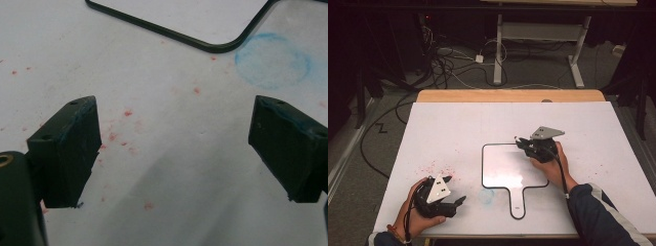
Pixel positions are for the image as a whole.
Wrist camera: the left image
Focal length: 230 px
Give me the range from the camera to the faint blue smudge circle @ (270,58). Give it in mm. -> 148
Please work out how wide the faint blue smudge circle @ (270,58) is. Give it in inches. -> 1.7
